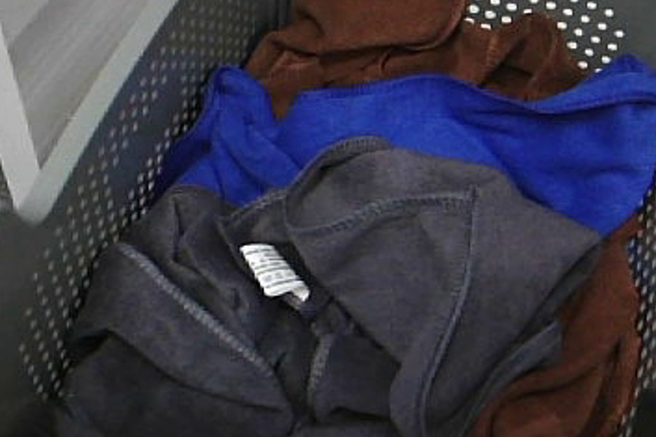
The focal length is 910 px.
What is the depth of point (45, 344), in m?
0.377
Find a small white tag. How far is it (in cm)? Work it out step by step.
Location: (274, 270)
Opposite edges: (247, 244), (299, 305)
Apparent size = √((299 - 247)² + (305 - 244)²) = 80 px
Physical size ≈ 3.7 cm
Distance from the camera = focal length · physical size / apparent size = 910 · 3.7 / 80 = 42.1 cm
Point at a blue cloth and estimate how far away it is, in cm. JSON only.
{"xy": [532, 138], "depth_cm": 50.7}
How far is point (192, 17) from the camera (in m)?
0.441
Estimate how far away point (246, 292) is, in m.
0.423
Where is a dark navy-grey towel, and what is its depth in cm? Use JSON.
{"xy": [346, 315], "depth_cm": 42.5}
